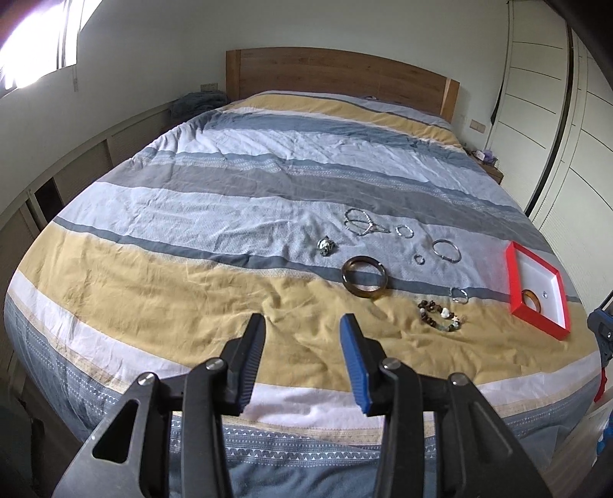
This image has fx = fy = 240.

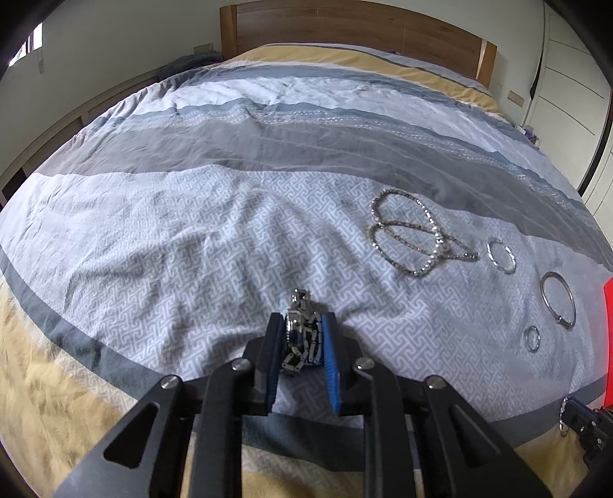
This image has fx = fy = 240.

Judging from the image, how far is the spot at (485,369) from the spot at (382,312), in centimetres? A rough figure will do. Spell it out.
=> eight centimetres
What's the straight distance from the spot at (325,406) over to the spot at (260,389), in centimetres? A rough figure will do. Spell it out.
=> four centimetres
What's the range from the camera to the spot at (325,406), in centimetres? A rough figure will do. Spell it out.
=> nine centimetres
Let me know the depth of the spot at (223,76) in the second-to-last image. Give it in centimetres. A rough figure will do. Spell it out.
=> one hundred forty-six centimetres
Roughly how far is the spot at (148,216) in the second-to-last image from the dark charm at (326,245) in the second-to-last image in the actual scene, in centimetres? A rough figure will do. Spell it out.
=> thirty-eight centimetres
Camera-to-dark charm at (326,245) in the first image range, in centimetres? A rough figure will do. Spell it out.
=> forty centimetres
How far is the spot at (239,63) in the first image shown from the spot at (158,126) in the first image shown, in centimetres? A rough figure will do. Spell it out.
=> eighty-one centimetres
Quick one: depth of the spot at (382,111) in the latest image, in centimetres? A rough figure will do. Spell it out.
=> thirty-seven centimetres
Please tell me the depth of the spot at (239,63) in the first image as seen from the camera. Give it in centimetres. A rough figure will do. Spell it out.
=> one hundred thirty-four centimetres
